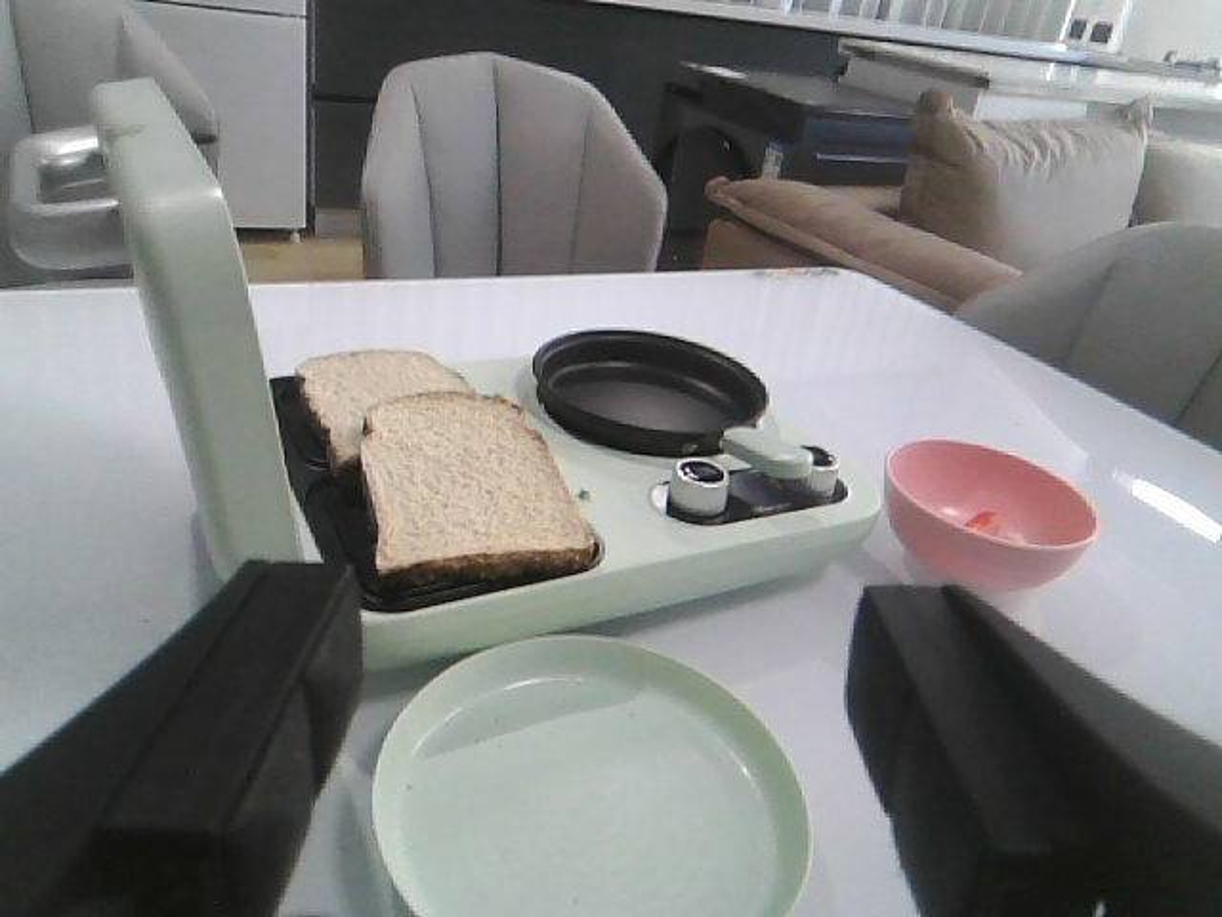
* **object width the bread near (x=472, y=505):** 103 mm
* **distance from camera to the pink bowl:** 554 mm
